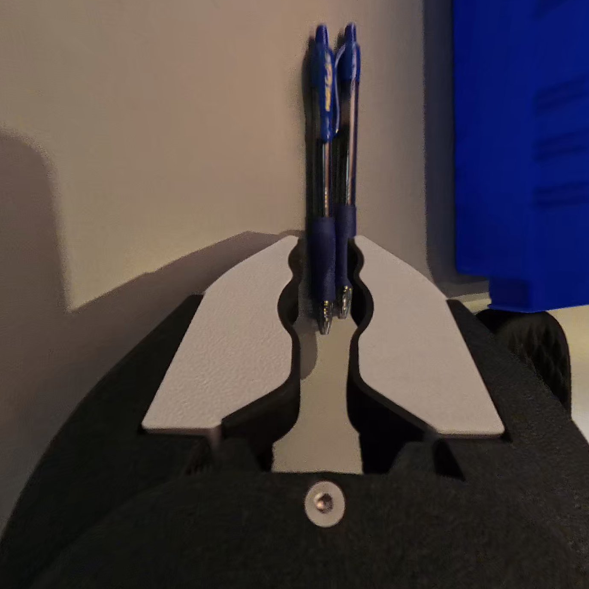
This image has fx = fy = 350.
please estimate depth for the spot at pixel x=62, y=415
Measure in centimetres. Leave out the unit.
12.7
how far away is the spot at pixel x=411, y=40 from the camera in this shot
Measure in centimetres. Leave out the unit.
17.9
Measure the spot at pixel x=411, y=40 to the spot at pixel x=478, y=15, straight line. Measure in centimetres. Leave out the unit.
4.0
Which one is closer up, the spot at pixel x=478, y=15 or the spot at pixel x=250, y=440?
spot at pixel x=250, y=440
Depth estimate for the spot at pixel x=159, y=89, please. Measure in centimetres. Leave out the unit.
12.7
Could you tell me how far apart the spot at pixel x=159, y=89 and the spot at pixel x=62, y=415 really are in centimetres? Leave out the unit.
11.8
If I drew a straight line from the spot at pixel x=250, y=440 to the spot at pixel x=70, y=193, how long would it be in centimetres? Leave out the unit.
10.2
